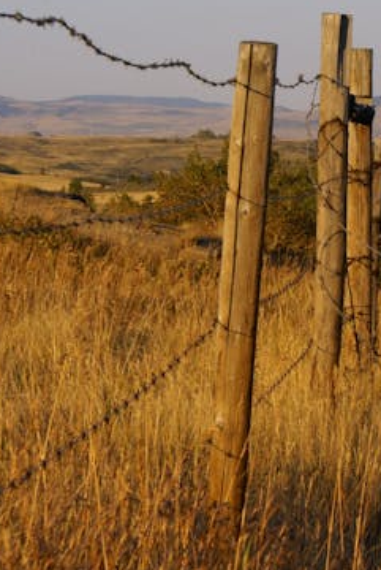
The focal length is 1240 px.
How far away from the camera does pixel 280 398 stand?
21.0 feet

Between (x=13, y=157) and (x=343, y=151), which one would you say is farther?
(x=13, y=157)

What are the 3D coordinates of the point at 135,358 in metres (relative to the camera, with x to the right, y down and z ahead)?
(-0.35, 0.46, 7.84)

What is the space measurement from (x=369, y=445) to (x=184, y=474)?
0.94 m

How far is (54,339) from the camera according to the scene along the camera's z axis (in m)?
7.38

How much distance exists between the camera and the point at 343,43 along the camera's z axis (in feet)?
20.3

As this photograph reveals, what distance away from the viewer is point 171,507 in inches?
163

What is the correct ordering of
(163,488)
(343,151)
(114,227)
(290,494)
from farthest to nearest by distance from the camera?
(114,227) > (343,151) > (290,494) > (163,488)

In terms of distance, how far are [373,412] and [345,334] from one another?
1.16m

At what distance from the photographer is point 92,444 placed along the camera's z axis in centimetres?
435

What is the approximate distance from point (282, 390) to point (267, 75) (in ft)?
8.95

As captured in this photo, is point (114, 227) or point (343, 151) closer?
point (343, 151)

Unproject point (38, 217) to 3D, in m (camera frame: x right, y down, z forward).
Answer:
(-2.10, -0.93, 17.12)

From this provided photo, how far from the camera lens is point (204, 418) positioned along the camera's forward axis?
565 centimetres

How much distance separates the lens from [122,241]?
50.6ft

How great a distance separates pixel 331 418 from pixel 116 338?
10.5 ft

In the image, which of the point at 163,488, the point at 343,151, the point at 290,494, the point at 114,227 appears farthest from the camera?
the point at 114,227

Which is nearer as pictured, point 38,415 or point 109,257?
point 38,415

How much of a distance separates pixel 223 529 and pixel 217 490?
0.29 metres

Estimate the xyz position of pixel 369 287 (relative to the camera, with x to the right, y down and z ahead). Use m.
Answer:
(1.01, 0.01, 7.04)

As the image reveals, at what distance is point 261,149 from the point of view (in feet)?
13.7

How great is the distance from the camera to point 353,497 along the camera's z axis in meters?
5.14

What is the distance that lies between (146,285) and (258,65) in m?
7.31
